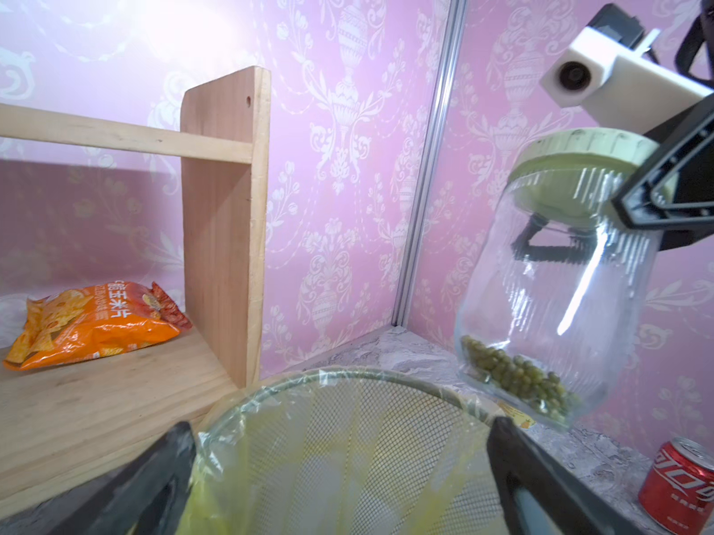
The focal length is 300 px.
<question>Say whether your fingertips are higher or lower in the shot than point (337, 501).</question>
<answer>Higher.</answer>
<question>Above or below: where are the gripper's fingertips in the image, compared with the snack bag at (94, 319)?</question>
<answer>Below.</answer>
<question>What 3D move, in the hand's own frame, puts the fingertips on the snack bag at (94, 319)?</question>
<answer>Left: 24.7 cm, down: 9.5 cm, forward: 18.1 cm.</answer>
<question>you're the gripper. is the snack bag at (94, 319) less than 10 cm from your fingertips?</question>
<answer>No.</answer>
